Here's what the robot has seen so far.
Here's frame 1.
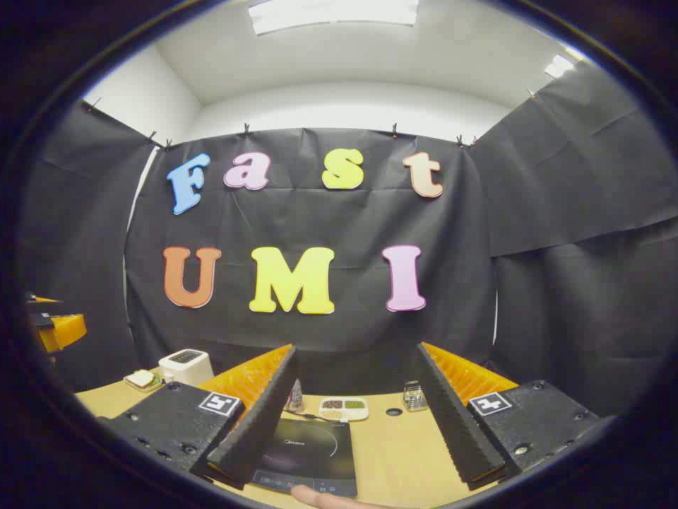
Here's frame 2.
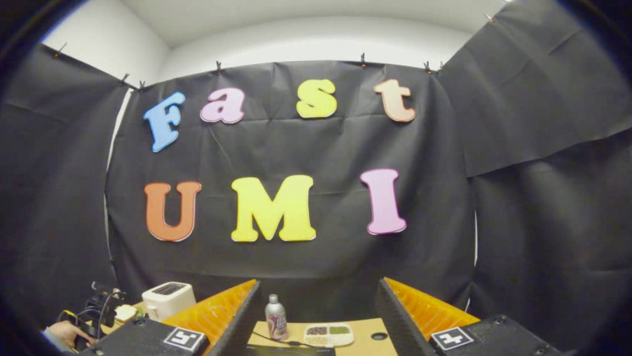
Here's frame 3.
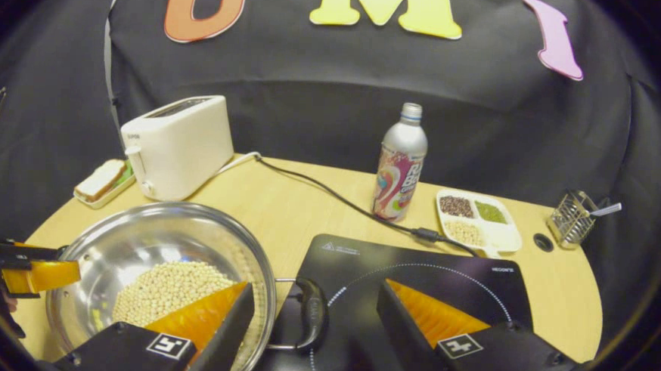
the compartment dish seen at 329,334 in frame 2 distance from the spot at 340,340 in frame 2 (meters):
0.058
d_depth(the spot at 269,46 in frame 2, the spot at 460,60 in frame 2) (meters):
0.568
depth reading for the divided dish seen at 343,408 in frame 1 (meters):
0.609
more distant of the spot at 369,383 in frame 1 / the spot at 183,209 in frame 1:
spot at 183,209 in frame 1
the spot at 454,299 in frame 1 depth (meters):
0.895
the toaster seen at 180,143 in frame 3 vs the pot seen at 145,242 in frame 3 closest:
pot
